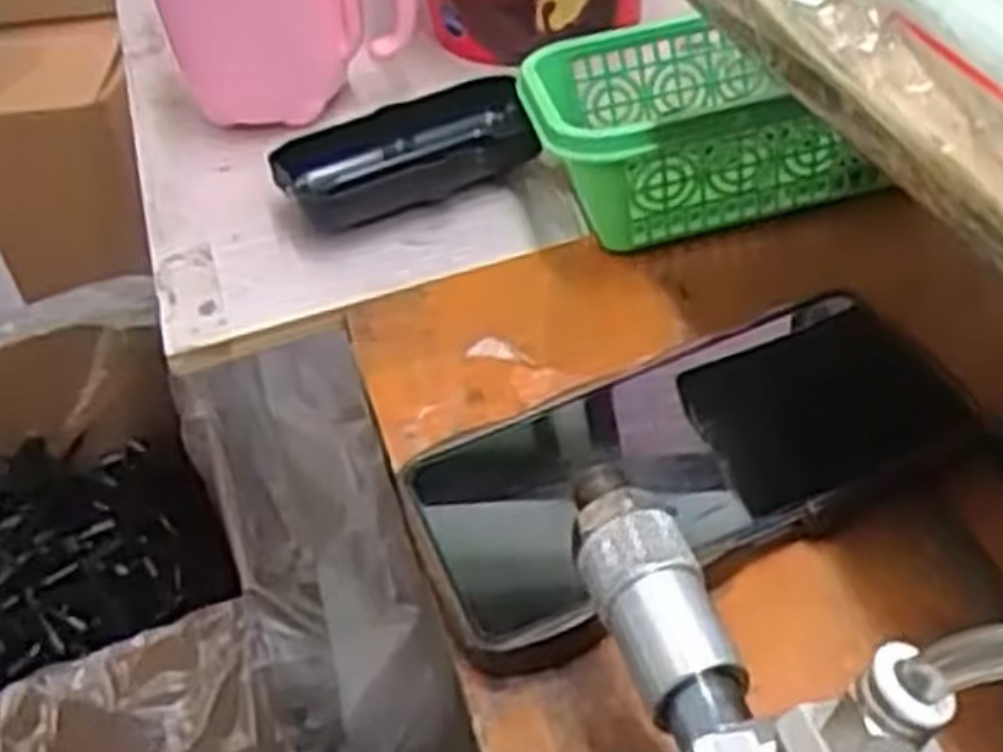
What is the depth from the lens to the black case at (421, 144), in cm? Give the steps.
Edges: (285, 195), (526, 111)
Actual size across the line of sight ≈ 10.7 cm
Size in the image = sqrt((526 - 285)^2 + (195 - 111)^2) = 255 px
Focal length ≈ 1220 px
Depth = focal length * actual size / size in the image = 1220 * 10.7 / 255 = 51.2 cm
